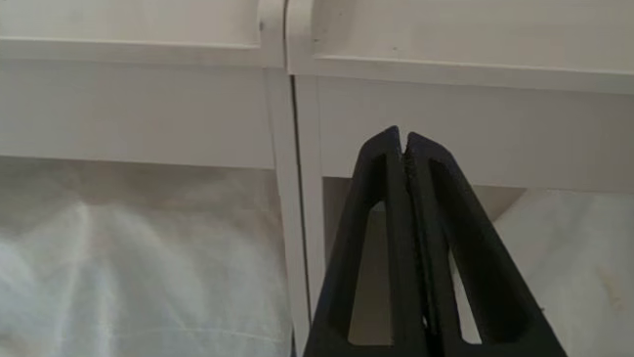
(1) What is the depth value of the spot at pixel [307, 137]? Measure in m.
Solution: I'd say 0.428 metres.
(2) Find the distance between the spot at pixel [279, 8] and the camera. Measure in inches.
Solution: About 14.4 inches.
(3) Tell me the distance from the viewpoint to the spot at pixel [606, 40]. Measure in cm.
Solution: Estimated at 37.9 centimetres.
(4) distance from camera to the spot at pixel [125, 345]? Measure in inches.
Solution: I'd estimate 28.2 inches.
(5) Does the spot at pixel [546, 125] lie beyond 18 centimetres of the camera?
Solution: yes
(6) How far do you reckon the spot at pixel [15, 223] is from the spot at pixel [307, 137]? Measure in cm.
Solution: Estimated: 42.2 centimetres.
